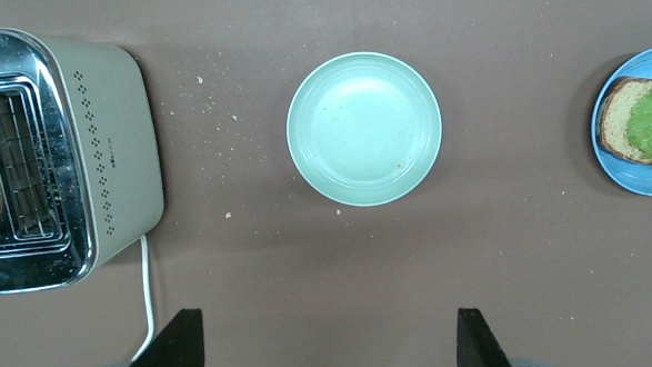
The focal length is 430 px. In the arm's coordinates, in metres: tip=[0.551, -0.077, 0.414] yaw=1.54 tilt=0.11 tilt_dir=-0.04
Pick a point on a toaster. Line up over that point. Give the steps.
Toaster: at (101, 161)
Where the gripper would land: (351, 141)
Gap right in the picture ≈ -0.248 m
Gap up in the picture ≈ 0.008 m, after correcting for the viewing angle (in raw pixels, the point is below the landing spot)
Picture right, in the arm's axes = (cos(yaw), sin(yaw)) = (cos(1.54), sin(1.54)) = (0.031, 1.000)
Picture up, in the arm's axes = (-sin(yaw), cos(yaw)) = (-1.000, 0.031)
Move = gap right * picture right + gap up * picture up = -0.248 * (0.031, 1.000) + 0.008 * (-1.000, 0.031) = (-0.016, -0.248) m
New position = tip + move = (0.551, -0.077) + (-0.016, -0.248) = (0.535, -0.325) m
Length of the move = sqrt((-0.016)^2 + (-0.248)^2) = 0.249 m
Lined up before moving (within 0.02 m)? 0.249 >= 0.02, so no
